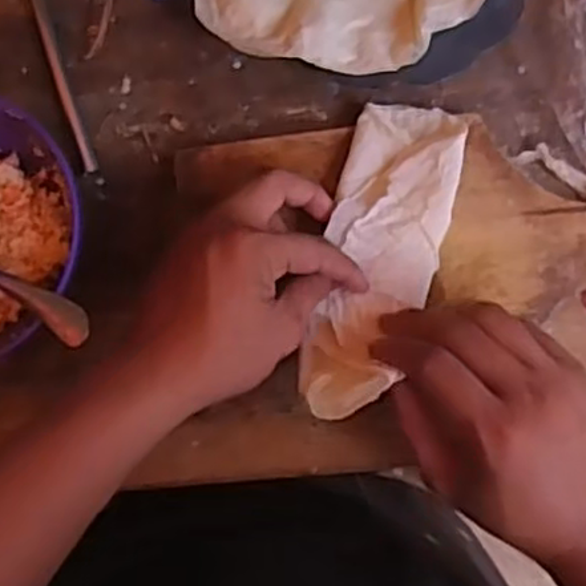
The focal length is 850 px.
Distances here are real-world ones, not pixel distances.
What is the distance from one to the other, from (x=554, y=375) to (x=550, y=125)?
0.169m

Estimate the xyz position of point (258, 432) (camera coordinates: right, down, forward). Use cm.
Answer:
(-2.1, 8.0, 52.4)

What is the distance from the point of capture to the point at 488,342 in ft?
1.422

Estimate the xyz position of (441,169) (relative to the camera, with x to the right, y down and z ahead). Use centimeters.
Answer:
(8.6, -7.2, 49.2)

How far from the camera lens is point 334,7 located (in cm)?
49.2

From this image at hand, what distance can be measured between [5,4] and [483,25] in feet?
1.006

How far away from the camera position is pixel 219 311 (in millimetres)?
421

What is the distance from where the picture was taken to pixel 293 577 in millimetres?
463

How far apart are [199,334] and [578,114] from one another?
266 millimetres

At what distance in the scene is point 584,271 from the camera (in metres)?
0.508

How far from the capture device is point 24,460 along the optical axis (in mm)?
375

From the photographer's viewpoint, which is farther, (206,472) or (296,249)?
(206,472)

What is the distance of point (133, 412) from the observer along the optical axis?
40.2 centimetres

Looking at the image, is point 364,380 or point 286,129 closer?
point 364,380

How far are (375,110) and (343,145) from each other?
0.029 meters

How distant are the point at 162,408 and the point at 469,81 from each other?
27.5 cm

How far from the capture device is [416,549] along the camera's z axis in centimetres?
54.1

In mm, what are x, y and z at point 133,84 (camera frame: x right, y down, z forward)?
(-102, -133, 524)

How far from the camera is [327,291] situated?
1.591 feet

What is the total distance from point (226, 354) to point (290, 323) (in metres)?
0.044
